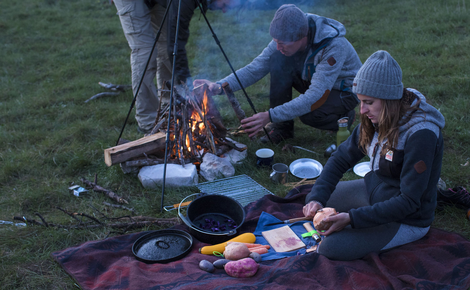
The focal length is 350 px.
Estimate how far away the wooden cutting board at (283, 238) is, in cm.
281.8
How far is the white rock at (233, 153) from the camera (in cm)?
425.4
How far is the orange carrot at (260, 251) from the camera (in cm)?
266.4
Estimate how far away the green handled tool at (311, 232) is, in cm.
286.3
